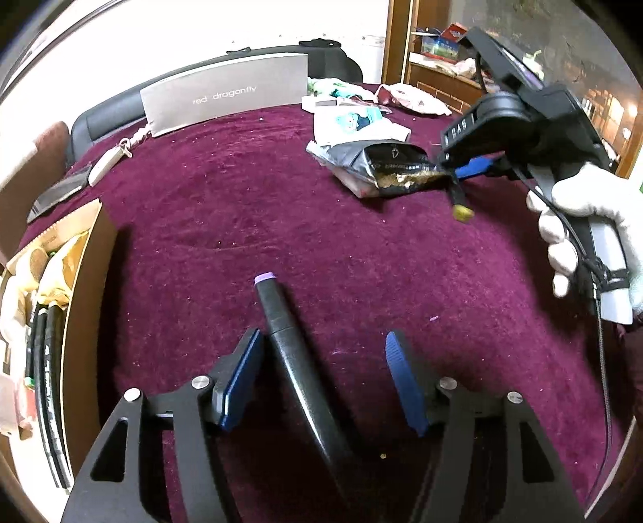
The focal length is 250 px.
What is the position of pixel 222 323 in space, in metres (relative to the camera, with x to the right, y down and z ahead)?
(-0.056, 0.029, 0.128)

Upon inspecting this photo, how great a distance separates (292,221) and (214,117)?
31.4 centimetres

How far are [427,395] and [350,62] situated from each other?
165.1 cm

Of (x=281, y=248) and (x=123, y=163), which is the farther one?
(x=123, y=163)

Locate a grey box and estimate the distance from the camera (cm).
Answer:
(225,97), 30.6 cm

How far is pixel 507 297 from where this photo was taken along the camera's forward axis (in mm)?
143

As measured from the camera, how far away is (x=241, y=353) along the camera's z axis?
0.093 metres

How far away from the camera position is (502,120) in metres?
0.097

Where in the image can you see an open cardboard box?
(80, 282)

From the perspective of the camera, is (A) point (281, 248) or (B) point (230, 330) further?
(A) point (281, 248)

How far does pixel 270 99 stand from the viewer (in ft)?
1.113

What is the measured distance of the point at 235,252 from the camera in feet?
0.522

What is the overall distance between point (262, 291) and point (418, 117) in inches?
17.09

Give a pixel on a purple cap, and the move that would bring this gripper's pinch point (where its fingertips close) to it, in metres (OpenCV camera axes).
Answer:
[281, 318], offset (-0.020, -0.012, -0.012)

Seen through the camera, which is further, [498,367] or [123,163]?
[123,163]

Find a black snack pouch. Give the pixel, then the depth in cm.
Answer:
(386, 169), 18.8 cm

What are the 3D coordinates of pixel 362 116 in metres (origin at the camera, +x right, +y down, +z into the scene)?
(0.044, -0.173, 0.232)

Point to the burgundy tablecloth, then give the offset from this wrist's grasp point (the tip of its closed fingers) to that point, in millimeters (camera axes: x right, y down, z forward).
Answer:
(241, 209), offset (-65, -85, 56)

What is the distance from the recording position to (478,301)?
0.463 feet

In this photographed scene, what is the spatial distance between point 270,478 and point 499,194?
0.333m

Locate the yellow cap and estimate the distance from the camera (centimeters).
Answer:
(461, 211), 18.6 centimeters

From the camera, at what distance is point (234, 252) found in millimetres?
159

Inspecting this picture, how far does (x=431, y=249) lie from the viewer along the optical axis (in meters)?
0.167
